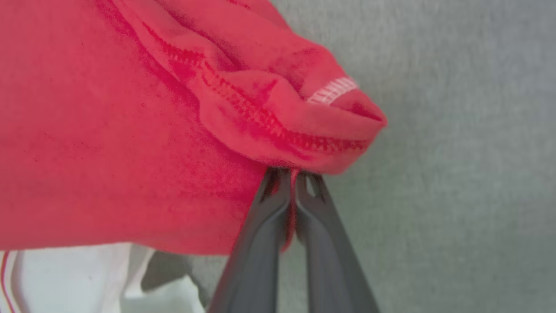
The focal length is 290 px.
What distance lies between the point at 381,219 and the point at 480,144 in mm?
54

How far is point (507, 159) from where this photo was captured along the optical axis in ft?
0.393

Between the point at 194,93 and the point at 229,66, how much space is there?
0.77 inches

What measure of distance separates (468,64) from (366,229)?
0.085 m

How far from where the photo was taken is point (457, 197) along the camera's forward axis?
0.124 m

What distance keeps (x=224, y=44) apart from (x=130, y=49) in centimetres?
4.9

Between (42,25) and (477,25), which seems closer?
(477,25)

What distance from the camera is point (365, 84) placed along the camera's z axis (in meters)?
0.125

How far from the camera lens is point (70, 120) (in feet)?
0.440

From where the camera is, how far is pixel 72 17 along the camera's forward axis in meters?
0.139

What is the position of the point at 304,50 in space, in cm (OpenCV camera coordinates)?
(1.1, -4.4, 11.7)

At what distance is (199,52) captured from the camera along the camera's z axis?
11.6 cm

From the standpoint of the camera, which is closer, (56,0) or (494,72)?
(494,72)

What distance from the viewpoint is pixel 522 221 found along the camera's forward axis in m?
0.122

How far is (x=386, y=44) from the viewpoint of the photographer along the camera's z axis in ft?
0.404

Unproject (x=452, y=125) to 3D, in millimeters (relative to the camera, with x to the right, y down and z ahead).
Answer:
(76, -13, 121)

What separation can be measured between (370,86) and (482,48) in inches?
2.01

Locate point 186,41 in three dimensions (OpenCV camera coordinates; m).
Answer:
(-0.038, -0.048, 0.119)

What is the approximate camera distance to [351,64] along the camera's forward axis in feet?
0.411
